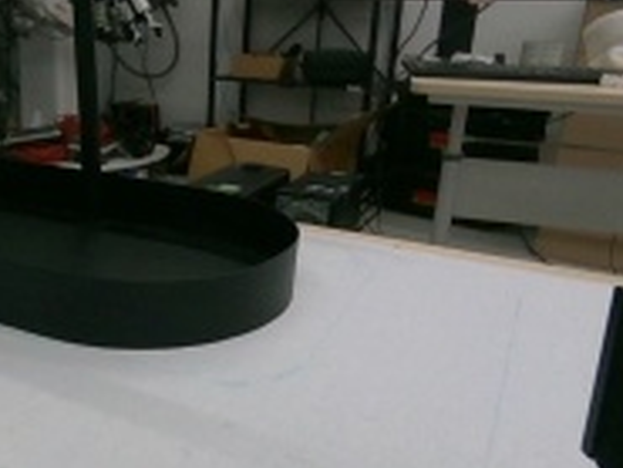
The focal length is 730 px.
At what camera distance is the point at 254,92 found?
3.410 metres

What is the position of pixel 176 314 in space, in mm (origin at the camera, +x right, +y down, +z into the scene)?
(-54, 32, 289)

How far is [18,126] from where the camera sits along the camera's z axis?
2997 mm

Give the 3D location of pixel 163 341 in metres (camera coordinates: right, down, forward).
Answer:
(-0.060, 0.044, 0.291)

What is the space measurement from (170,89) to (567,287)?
10.723 ft

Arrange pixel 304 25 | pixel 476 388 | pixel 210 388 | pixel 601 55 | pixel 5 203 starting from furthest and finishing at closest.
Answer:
1. pixel 304 25
2. pixel 601 55
3. pixel 5 203
4. pixel 476 388
5. pixel 210 388

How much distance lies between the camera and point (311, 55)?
9.861 ft

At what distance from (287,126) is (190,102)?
0.672 metres

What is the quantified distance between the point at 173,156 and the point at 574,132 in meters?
1.578

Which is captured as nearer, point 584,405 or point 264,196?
point 584,405

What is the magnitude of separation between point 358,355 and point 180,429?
9.4cm

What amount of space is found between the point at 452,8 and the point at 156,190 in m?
1.502

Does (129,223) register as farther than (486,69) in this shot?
No

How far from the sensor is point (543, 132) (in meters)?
2.609

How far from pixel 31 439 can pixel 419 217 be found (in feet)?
9.372

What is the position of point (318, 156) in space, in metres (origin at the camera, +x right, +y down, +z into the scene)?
(0.010, -0.262, 2.590)

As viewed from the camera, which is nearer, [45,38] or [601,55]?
[601,55]

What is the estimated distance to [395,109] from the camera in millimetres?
2919

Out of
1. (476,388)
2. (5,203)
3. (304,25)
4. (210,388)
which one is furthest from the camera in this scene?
(304,25)

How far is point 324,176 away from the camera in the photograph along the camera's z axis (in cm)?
200.5

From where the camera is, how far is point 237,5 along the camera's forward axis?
3.383m

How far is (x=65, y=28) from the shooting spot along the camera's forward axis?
2.747 metres

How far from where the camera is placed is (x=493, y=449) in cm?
25.0
